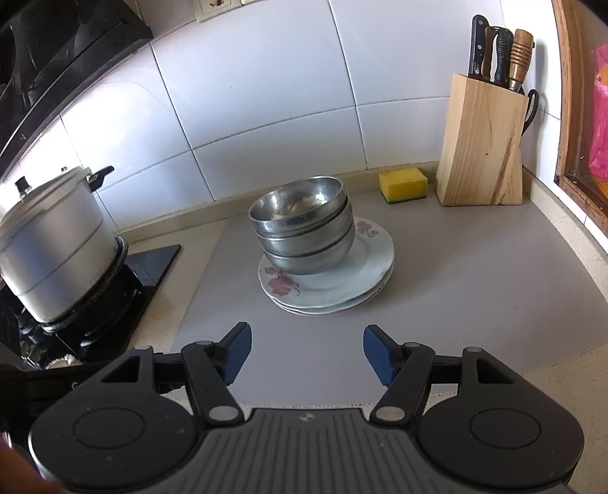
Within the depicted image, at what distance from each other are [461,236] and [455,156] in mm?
121

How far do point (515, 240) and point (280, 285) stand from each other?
1.107 feet

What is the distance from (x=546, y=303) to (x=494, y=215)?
0.596 ft

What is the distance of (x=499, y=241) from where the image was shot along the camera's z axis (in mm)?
332

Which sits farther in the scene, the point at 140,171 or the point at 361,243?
the point at 140,171

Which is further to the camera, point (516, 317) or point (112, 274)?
point (112, 274)

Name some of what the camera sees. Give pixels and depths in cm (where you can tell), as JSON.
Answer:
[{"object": "wooden knife block", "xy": [483, 144], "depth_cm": 33.3}, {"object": "yellow sponge", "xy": [403, 185], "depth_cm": 44.3}, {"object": "grey mat", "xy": [456, 289], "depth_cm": 29.9}, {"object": "black stove", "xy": [144, 274], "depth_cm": 49.4}, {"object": "large metal pot", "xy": [53, 243]}]

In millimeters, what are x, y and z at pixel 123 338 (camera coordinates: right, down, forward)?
(-292, 121, 370)

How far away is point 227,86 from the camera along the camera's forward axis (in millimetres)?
410

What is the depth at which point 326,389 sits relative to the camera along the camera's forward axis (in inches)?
10.08

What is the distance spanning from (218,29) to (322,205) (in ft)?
1.231

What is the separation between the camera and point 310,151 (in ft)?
1.607

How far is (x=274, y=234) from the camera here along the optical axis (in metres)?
0.299

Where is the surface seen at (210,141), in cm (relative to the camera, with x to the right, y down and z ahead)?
(-18.3, -23.1, 48.4)

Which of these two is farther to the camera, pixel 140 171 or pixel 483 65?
pixel 140 171

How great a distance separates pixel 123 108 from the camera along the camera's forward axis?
425mm

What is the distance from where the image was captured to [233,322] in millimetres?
352

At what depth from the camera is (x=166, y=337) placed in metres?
0.361
